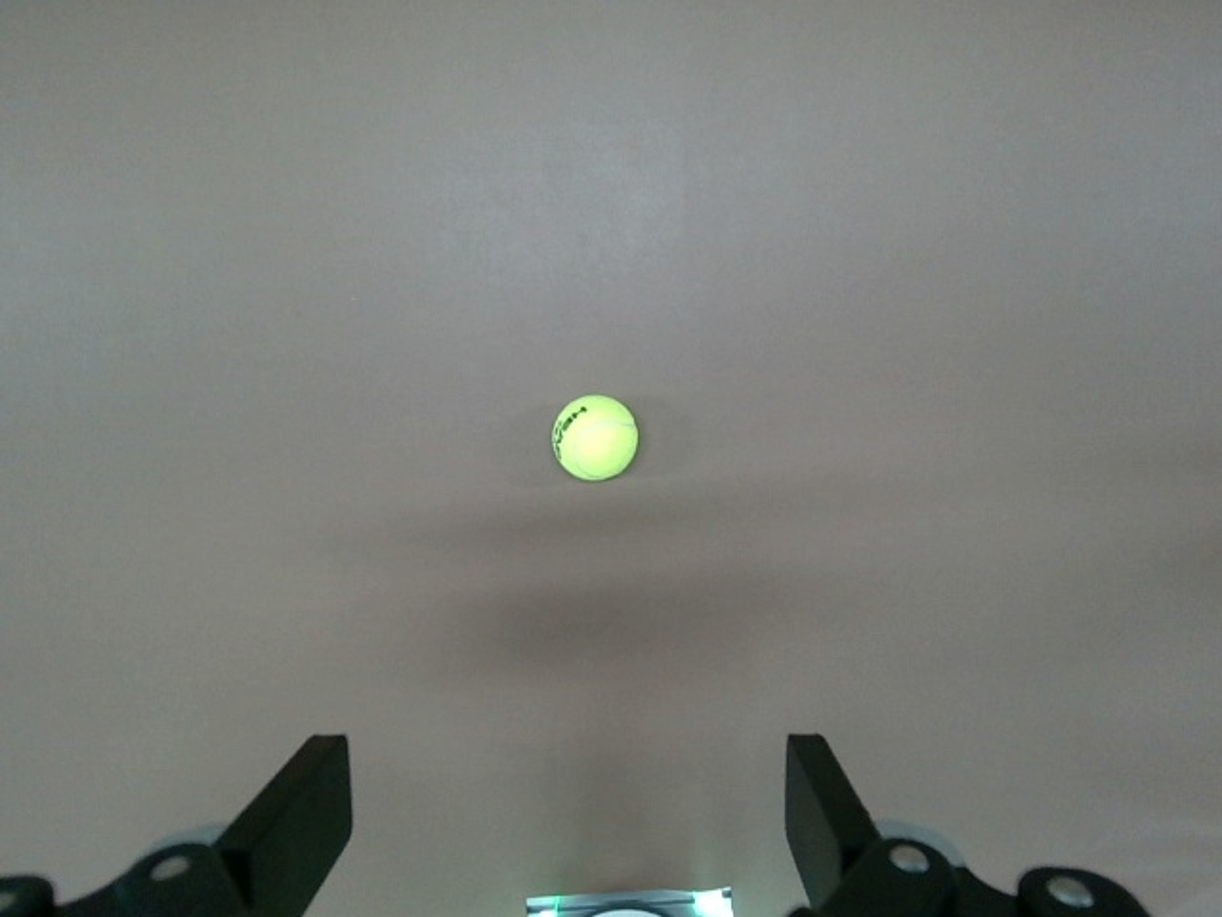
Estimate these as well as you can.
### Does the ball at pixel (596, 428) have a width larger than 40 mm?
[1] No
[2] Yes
[2]

